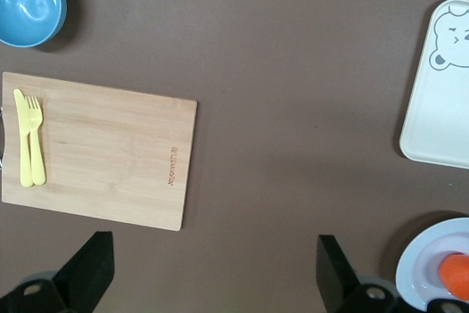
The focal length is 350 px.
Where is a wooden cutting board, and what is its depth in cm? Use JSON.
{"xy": [116, 145], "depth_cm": 59.2}
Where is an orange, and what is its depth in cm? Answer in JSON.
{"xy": [464, 277], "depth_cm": 58.1}
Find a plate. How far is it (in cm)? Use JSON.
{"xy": [463, 110], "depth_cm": 57.5}
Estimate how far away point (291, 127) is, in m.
0.591
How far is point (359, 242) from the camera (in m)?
0.628
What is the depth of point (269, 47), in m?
0.566
